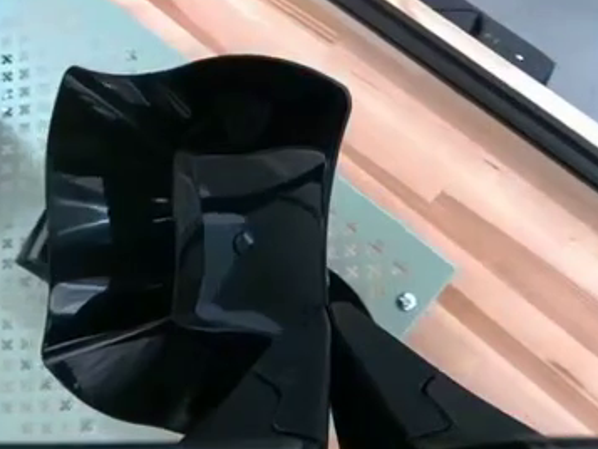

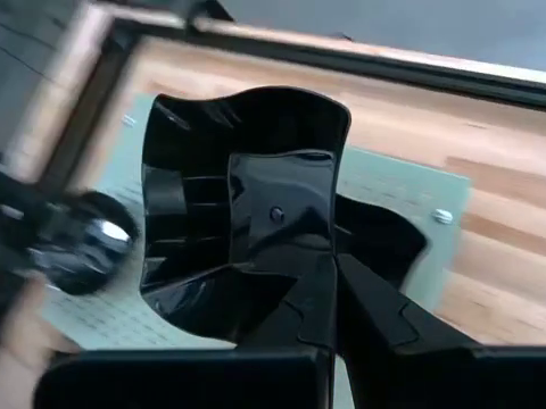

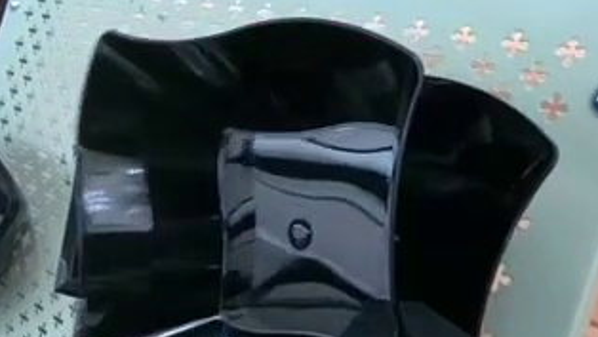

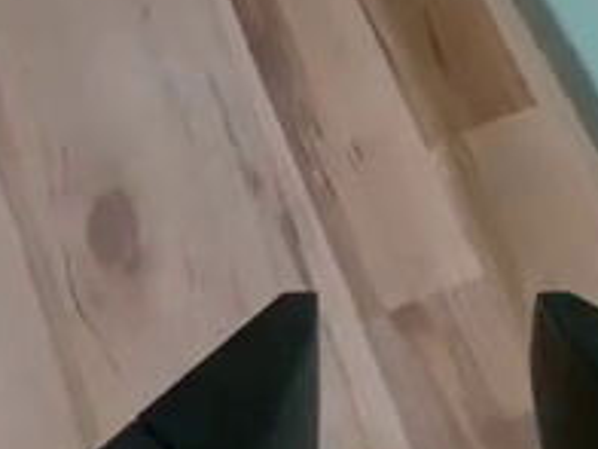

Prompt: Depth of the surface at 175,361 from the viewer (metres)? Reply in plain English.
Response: Roughly 0.321 m from the viewpoint.

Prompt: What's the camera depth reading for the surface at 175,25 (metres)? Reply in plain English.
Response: Around 0.363 m.

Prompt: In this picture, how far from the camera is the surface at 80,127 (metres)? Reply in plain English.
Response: It's roughly 0.351 m from the lens.

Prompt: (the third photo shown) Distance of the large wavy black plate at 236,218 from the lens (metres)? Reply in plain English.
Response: The large wavy black plate at 236,218 sits about 0.151 m away.

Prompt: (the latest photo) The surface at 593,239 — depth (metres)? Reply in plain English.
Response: That's 0.328 m.

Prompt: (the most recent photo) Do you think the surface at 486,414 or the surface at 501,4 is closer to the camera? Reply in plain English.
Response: The surface at 486,414 is closer to the camera.

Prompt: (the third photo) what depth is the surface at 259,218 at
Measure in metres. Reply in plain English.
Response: It's 0.147 m away.

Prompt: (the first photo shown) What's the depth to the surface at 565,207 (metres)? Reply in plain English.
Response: Estimated at 0.412 m.

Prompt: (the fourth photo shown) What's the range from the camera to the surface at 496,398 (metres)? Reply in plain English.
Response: Around 0.312 m.

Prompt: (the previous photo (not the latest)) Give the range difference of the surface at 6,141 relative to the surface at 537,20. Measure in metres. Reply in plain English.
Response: The surface at 6,141 sits 0.148 m further back.

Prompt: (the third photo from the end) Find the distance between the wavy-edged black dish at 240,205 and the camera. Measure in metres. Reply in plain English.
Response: It's 0.148 m away.

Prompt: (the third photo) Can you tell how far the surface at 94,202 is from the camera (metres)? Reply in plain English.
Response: Close to 0.160 m.

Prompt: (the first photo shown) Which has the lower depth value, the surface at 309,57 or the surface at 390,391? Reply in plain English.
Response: That would be the surface at 390,391.

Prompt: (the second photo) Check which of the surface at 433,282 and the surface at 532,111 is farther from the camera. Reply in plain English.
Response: The surface at 532,111, it's more distant.

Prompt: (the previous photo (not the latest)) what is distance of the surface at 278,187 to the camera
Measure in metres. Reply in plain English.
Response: That's 0.144 m.

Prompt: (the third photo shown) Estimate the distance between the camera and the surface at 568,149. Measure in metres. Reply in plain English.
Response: I'd say 0.158 m.

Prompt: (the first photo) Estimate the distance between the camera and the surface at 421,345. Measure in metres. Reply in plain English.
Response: I'd say 0.409 m.

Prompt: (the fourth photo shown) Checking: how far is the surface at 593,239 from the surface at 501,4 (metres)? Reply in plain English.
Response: About 0.095 m.

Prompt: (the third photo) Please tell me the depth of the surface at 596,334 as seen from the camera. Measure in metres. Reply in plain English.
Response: Roughly 0.276 m.

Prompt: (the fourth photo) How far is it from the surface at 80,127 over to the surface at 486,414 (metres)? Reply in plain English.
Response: I'd say 0.170 m.

